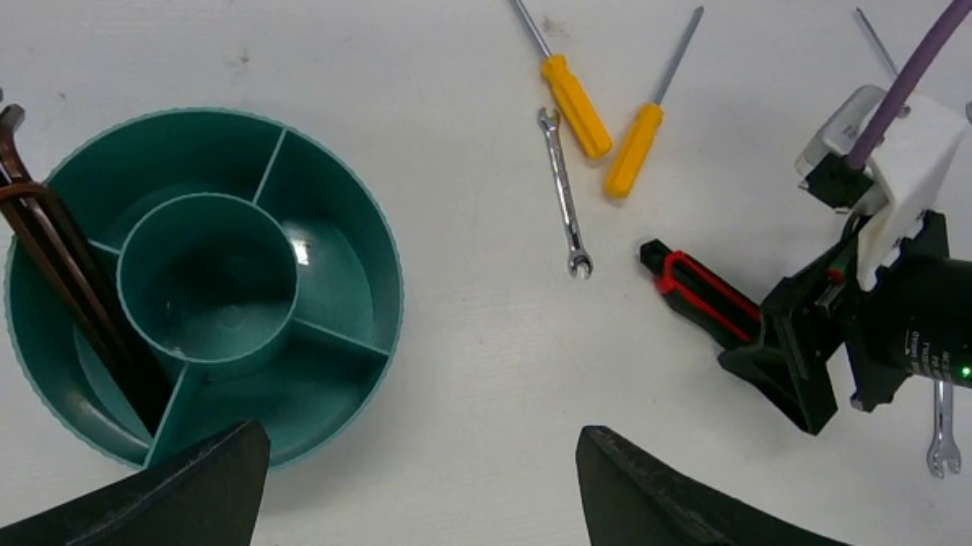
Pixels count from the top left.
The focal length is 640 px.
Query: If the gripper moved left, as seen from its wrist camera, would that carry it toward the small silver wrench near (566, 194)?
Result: no
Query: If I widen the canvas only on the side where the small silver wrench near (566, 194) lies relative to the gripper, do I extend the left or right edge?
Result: right
